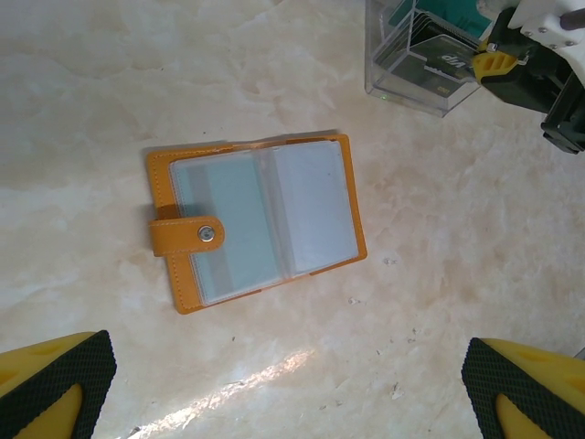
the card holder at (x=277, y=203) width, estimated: 10.1 centimeters
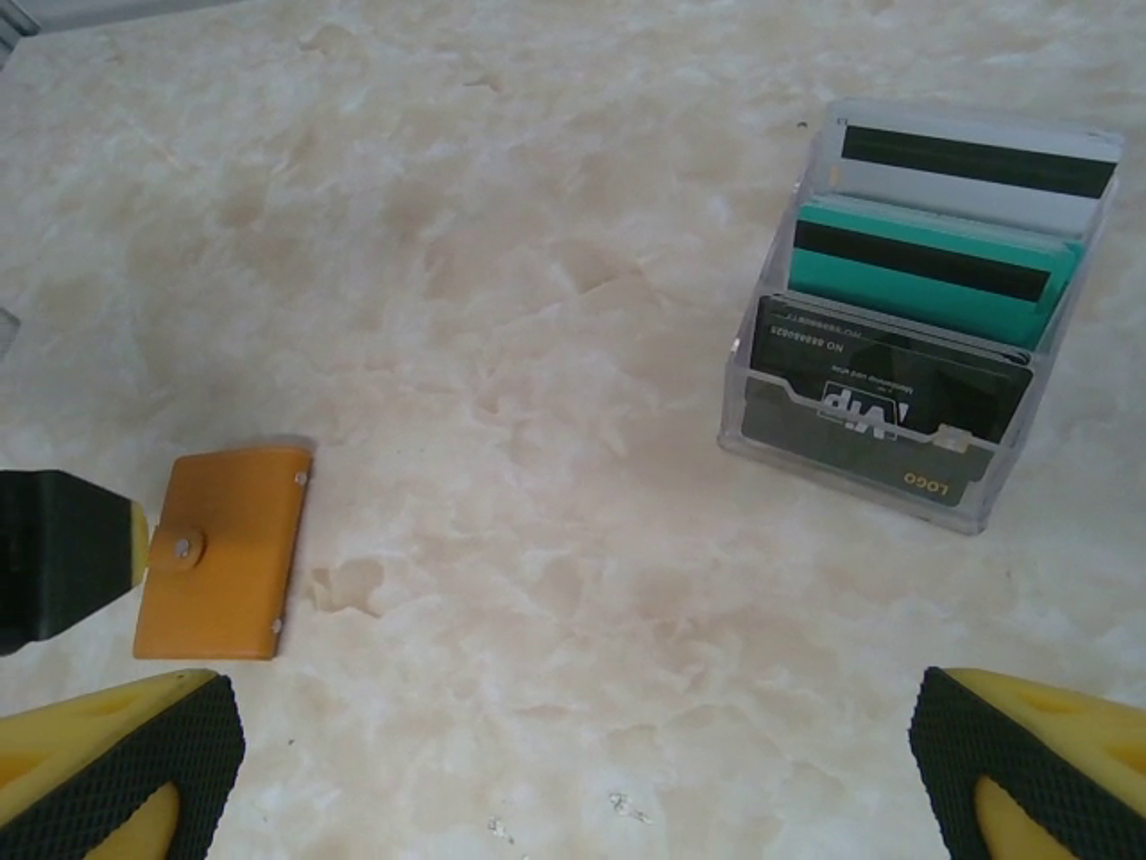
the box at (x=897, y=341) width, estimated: 10.4 centimeters
